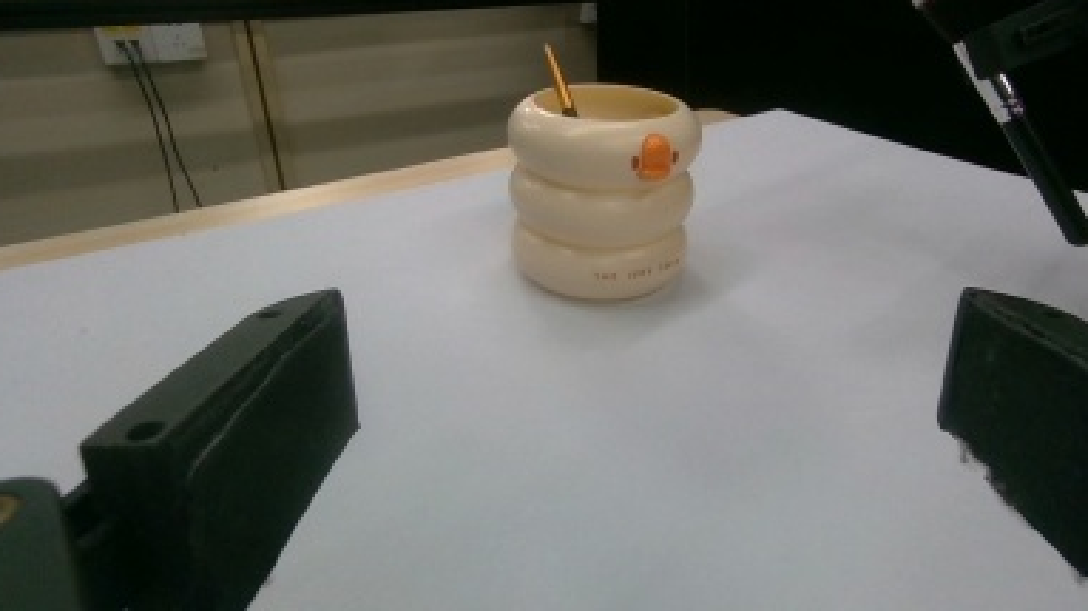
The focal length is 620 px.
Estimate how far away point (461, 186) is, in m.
0.48
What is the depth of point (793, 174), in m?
0.52
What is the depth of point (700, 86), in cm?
154.3
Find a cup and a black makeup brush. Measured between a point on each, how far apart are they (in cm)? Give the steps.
Cup: pixel (600, 188), depth ≈ 30.1 cm
Black makeup brush: pixel (944, 1), depth ≈ 29.3 cm
Difference in the image plane ≈ 18.7 cm
Depth difference = 30.1 − 29.3 = 0.8 cm
Distance = √(difference in the image plane² + depth difference²) = √(18.7² + 0.8²) = 18.7 cm
